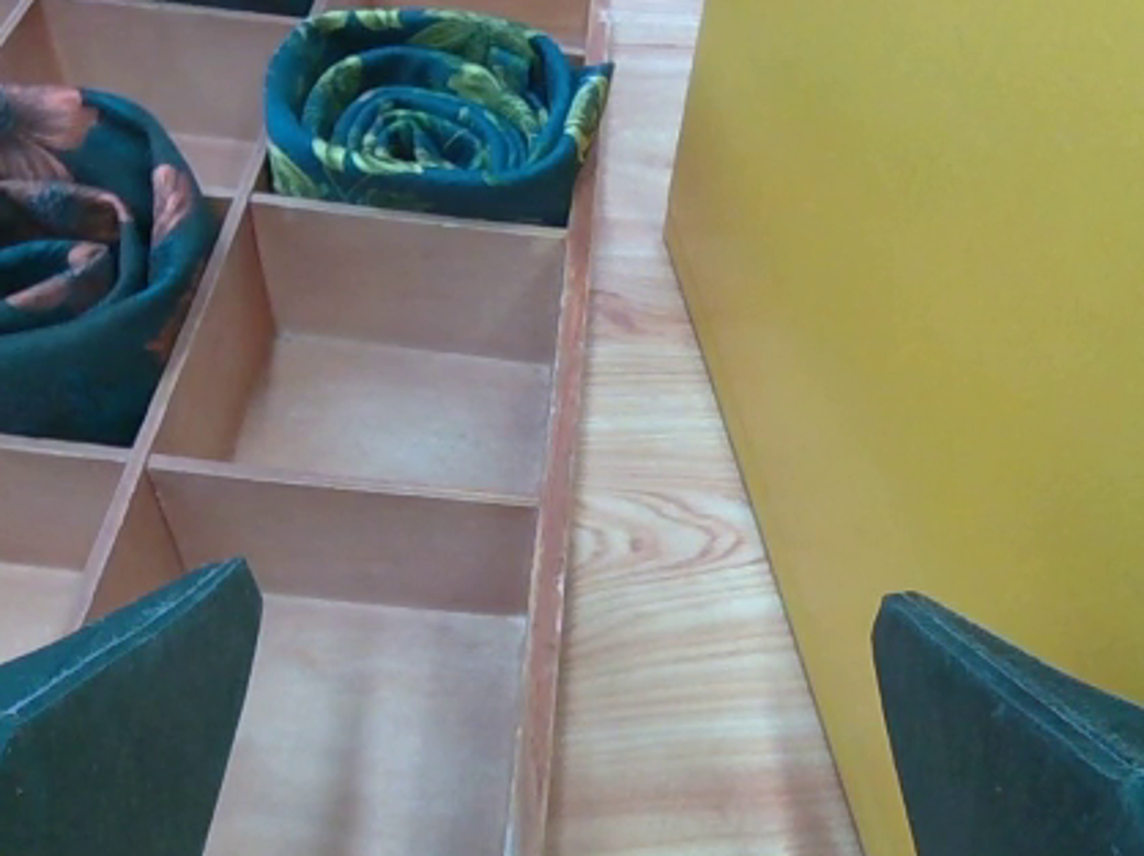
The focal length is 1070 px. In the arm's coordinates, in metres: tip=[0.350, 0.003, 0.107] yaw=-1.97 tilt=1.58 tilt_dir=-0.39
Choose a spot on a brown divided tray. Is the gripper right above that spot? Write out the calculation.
Brown divided tray: at (362, 430)
Where the gripper would land: (547, 755)
Error right in the image ≈ -0.053 m
Error up in the image ≈ 0.109 m
Image right, in the arm's axes = (cos(yaw), sin(yaw)) = (cos(-1.97), sin(-1.97)) = (-0.389, -0.921)
Image up, in the arm's axes = (-sin(yaw), cos(yaw)) = (0.921, -0.389)
Move = error right × image right + error up × image up = -0.053 × (-0.389, -0.921) + 0.109 × (0.921, -0.389) = (0.121, 0.006) m
New position = tip + move = (0.350, 0.003) + (0.121, 0.006) = (0.471, 0.009) m
Length of the move = √(0.121² + 0.006²) = 0.121 m
Lined up (within 0.02 m)? 0.121 ≥ 0.02, so no
